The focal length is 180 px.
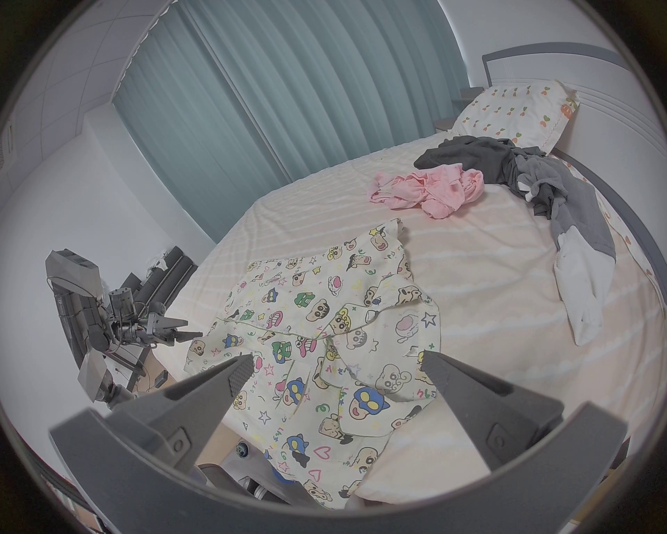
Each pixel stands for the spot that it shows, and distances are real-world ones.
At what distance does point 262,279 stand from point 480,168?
0.71 m

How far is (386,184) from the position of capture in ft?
2.07

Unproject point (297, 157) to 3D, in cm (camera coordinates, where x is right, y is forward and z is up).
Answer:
(-30.8, 141.5, 95.9)

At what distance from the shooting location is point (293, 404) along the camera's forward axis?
0.25 m

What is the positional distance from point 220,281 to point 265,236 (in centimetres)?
28.4

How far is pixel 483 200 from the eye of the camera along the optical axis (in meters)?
0.36

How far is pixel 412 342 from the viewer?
0.24 metres

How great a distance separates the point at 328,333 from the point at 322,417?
0.444 ft

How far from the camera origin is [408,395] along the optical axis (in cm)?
19.7

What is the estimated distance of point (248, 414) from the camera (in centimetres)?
26.0

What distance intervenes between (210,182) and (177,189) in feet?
2.05

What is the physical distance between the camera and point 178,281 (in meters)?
1.83

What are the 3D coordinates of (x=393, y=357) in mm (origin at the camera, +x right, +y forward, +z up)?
(89, 239, -133)

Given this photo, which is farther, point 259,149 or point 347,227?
point 259,149

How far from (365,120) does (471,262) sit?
4.524 feet

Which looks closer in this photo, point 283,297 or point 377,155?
point 283,297

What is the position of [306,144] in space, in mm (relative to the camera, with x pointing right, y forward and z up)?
(-219, 1320, 1026)

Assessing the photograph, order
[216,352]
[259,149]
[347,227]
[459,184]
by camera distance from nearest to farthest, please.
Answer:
[459,184]
[216,352]
[347,227]
[259,149]

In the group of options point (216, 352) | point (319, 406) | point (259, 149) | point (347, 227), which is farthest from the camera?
point (259, 149)

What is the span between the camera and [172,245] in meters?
1.84

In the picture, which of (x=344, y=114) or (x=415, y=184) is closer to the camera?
(x=415, y=184)

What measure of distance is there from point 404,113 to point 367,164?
0.66 meters

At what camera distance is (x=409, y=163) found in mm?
686
